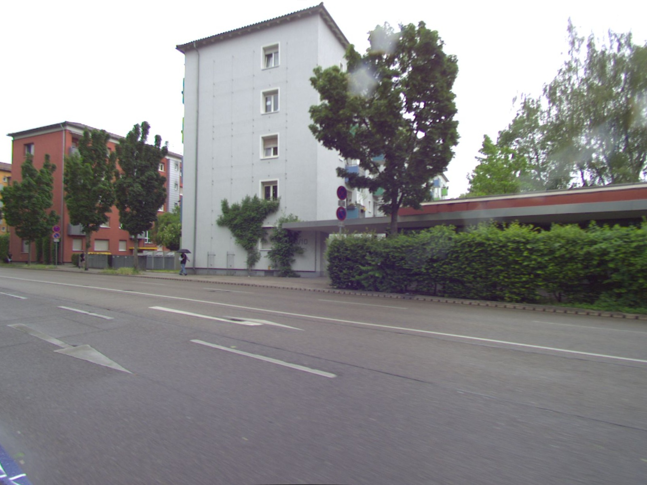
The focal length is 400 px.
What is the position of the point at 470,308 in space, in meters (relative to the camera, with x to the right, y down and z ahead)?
(4.12, 1.82, 11.58)

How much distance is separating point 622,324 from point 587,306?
2183mm

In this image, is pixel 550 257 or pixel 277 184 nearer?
pixel 550 257

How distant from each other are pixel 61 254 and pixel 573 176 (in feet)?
161

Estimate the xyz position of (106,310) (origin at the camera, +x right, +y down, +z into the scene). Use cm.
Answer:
(-538, 164, 977)

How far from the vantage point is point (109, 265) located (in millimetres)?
33874

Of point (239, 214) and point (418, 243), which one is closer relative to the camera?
point (418, 243)

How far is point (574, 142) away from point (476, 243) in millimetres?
21369

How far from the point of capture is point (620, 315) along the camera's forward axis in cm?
1044

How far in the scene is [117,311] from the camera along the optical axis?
9.80 meters

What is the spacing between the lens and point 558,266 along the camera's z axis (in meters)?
11.7

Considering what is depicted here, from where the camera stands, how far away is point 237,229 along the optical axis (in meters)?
25.2

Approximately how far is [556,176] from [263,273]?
78.7ft

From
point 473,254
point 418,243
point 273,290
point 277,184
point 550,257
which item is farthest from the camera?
point 277,184

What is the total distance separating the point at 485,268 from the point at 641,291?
12.4 feet

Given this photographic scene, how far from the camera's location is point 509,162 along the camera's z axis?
32353mm

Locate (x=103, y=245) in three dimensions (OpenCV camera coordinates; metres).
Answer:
(-26.56, 0.37, 47.44)

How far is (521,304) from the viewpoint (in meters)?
12.2

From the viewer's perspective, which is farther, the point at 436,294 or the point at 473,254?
the point at 436,294

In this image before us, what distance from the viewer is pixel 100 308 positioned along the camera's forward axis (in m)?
10.1

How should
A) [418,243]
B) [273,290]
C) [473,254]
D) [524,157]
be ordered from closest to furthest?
[473,254], [418,243], [273,290], [524,157]

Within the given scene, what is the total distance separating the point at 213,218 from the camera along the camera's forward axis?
26.3m

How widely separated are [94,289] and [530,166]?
34.2 metres
